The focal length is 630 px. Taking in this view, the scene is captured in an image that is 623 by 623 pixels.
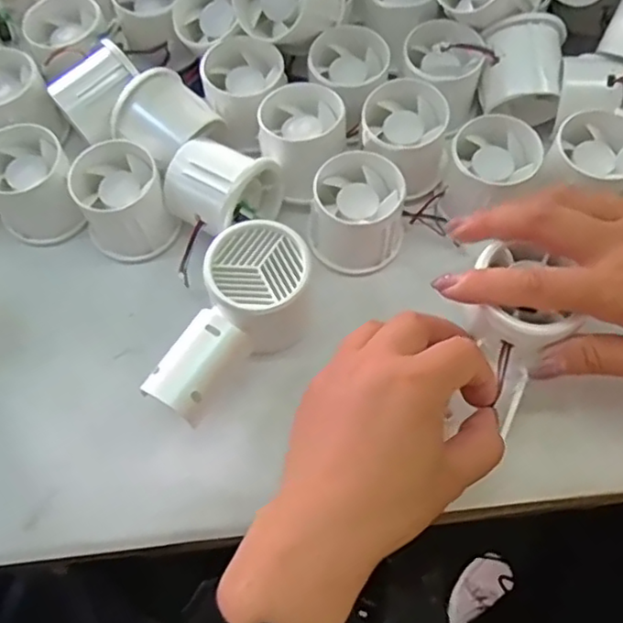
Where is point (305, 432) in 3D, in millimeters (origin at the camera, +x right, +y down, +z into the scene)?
(-3, 54, 276)

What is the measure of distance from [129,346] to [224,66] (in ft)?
0.62

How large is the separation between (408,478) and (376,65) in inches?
10.67

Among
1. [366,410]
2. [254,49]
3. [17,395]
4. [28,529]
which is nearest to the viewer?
[366,410]

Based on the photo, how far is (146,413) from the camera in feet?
1.14

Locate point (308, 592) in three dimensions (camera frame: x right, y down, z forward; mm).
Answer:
(-1, 105, 234)

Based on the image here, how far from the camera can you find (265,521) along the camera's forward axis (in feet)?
0.85

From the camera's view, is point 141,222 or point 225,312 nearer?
point 225,312

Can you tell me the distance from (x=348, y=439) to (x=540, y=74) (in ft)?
0.86

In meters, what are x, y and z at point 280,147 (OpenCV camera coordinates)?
(-0.018, -0.096, 0.366)

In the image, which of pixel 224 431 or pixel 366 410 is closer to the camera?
pixel 366 410

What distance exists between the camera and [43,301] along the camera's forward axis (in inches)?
15.10

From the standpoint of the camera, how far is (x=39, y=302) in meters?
0.38

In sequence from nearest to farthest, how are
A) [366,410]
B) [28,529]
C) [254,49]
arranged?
[366,410], [28,529], [254,49]

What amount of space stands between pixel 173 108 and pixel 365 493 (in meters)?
0.26

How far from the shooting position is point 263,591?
236 mm

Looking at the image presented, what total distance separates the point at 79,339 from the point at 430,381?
0.22 meters

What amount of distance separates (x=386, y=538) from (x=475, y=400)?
9.3cm

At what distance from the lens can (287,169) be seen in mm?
375

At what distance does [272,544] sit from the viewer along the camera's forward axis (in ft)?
0.81

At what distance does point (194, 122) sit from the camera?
15.00 inches

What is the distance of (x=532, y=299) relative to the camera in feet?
0.96

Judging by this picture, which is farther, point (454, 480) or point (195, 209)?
point (195, 209)
